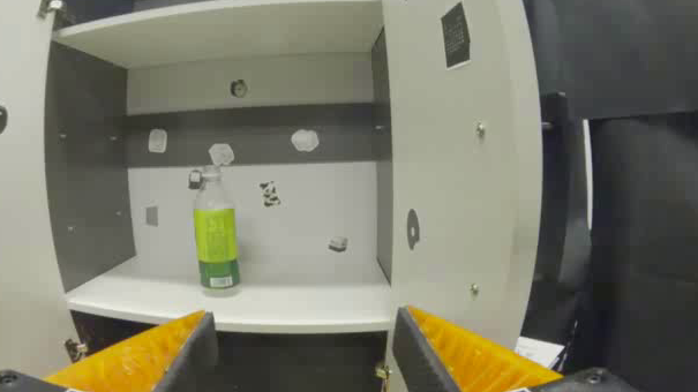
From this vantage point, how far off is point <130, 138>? About 64.0 cm.
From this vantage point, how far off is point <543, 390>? About 7.6 cm.
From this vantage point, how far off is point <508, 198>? About 16.4 cm.
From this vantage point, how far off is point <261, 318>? About 45.8 cm.
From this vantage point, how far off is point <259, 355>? About 65.2 cm.
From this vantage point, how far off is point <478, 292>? About 19.5 cm.
